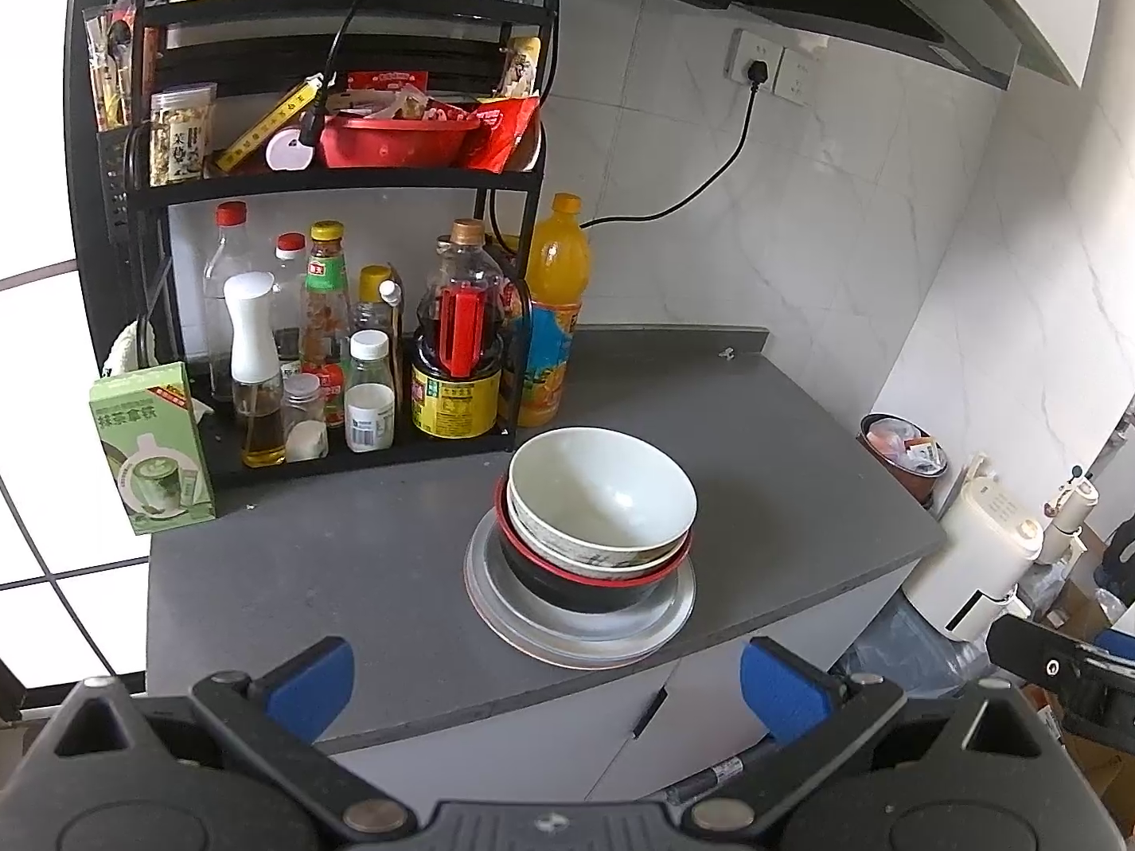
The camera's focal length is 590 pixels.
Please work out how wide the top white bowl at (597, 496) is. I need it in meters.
0.151 meters
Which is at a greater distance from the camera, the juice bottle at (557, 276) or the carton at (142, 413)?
the juice bottle
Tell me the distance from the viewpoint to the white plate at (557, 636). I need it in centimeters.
46.7 centimeters
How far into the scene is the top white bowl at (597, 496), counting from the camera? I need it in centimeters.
54.5 centimeters
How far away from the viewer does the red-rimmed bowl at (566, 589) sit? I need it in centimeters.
45.8 centimeters
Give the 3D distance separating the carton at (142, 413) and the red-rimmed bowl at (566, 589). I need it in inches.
15.7 inches
